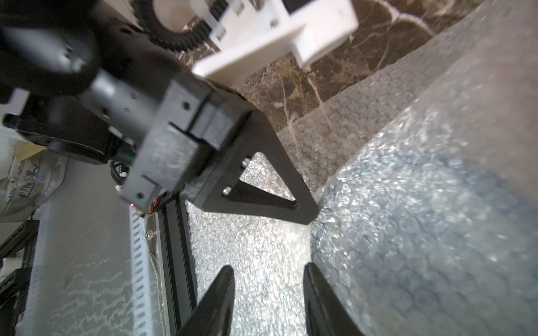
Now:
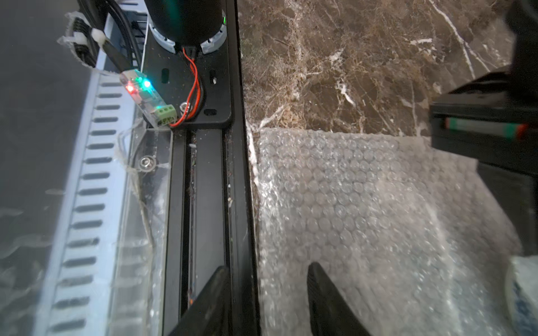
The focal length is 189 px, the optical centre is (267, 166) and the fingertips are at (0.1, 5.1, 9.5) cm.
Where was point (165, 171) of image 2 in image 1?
[157, 234]
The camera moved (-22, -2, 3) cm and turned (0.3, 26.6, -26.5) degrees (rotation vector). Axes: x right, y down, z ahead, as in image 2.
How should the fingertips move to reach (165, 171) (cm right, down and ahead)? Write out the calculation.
Same point in image 1: (157, 234)
Lens distortion: small
With the camera's turn undone = (157, 234) rotated by (-0.3, -26.6, 26.5) degrees = (-60, 158)
Parallax in x = -60 - 165 = -225 px
Pixels from centre = -60 - 267 = -327 px
Depth = (focal length × move right - pixels from centre × move ahead) / parallax = (189 × (-22) - (-327) × 3) / (-225) = (-4158 - (-981)) / (-225) = -3177 / (-225) = 14.1 cm
Right of the camera = (x - centre x) × depth / focal length = (165 - 267) × 14.1 / 189 = -7.6 cm
Down from the camera = (y - centre y) × depth / focal length = (171 - 166) × 14.1 / 189 = 0.4 cm
Offset = (right, down, depth) - fingertips = (-7.6, 0.4, 14.1) - (0.1, 5.1, 9.5) = (-7.7, -4.7, 4.6) cm
If I closed now, would that point be between the fingertips? no
